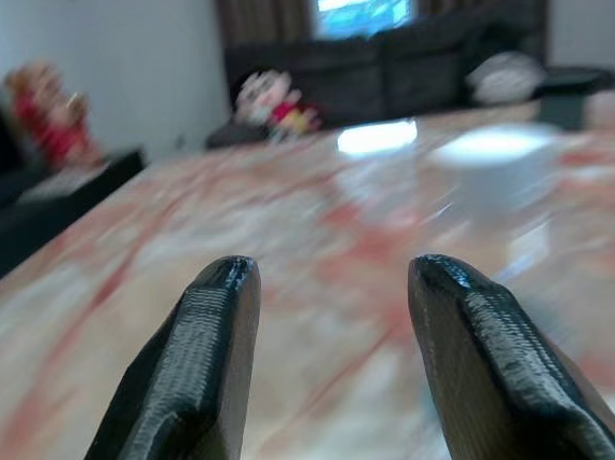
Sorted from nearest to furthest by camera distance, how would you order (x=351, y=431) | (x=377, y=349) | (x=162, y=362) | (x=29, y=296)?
(x=162, y=362), (x=351, y=431), (x=377, y=349), (x=29, y=296)

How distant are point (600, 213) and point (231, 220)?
358mm

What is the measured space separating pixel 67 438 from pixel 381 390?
177mm

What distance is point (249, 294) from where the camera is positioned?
0.089 m

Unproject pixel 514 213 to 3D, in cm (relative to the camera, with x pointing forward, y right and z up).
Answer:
(39.8, 18.6, 1.4)

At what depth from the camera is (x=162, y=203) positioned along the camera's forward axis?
2.019 feet

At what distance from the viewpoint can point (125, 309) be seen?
36.0cm

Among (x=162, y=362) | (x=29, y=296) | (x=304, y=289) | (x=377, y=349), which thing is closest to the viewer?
(x=162, y=362)

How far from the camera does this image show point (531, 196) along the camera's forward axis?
1.397 ft

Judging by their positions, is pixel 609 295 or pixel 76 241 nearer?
pixel 609 295

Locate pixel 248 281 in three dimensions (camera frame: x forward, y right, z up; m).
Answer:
(0.088, -0.012, -0.010)

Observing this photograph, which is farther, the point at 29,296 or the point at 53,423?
the point at 29,296

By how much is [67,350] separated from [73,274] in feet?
0.475

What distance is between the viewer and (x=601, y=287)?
28.4 cm

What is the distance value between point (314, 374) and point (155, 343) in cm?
20.3

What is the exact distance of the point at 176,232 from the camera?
497 millimetres

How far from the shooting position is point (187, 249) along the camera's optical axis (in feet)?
1.477

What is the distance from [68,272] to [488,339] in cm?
47.3

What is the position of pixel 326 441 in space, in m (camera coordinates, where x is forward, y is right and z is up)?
(0.212, 0.009, -0.103)

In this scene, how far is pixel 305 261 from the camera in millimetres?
380

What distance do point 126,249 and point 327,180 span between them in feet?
0.849

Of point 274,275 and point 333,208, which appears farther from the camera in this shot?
point 333,208

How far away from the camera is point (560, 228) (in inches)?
14.21
